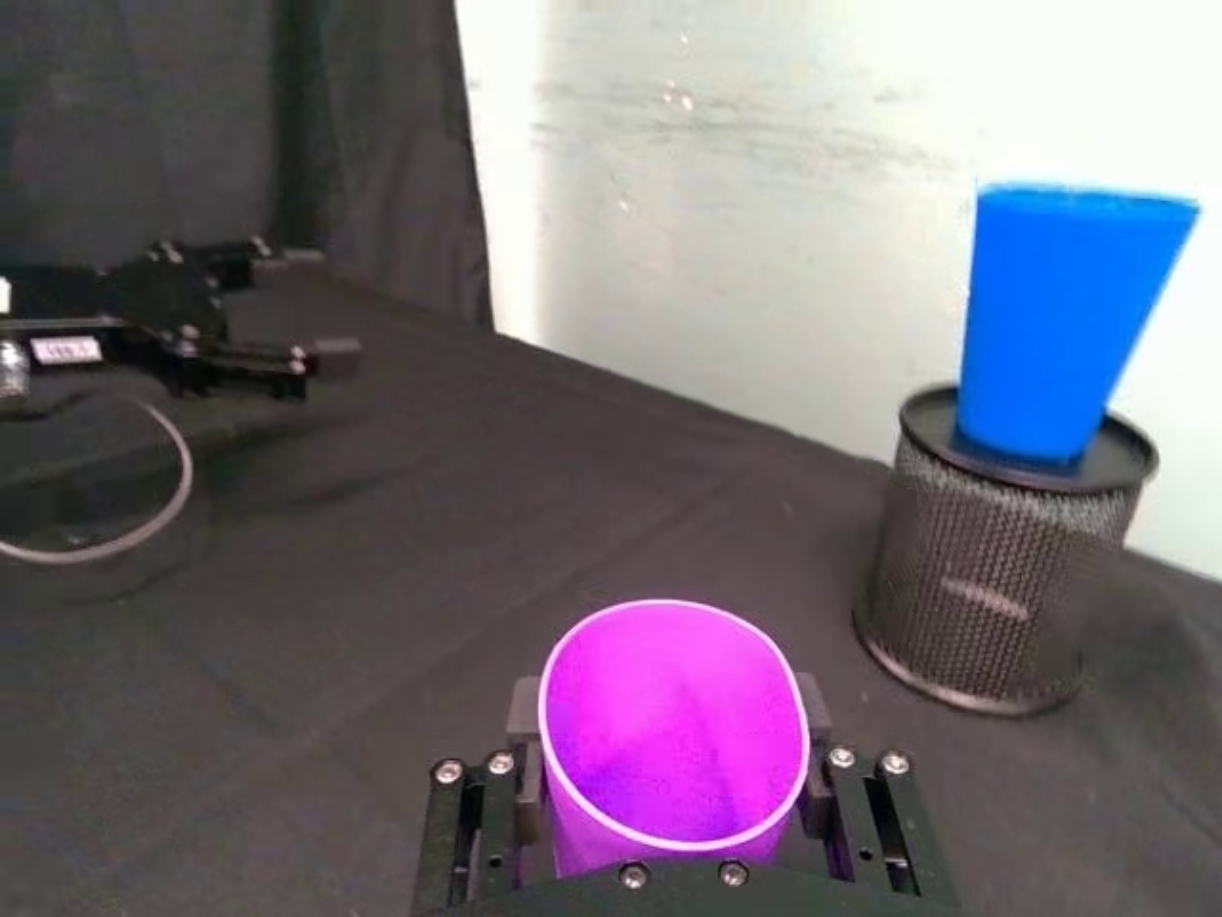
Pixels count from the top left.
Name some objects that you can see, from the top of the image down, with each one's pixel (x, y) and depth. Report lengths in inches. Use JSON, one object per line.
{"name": "blue cup", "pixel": [1064, 287], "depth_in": 8.8}
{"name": "black mesh pencil holder", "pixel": [988, 570], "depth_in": 10.0}

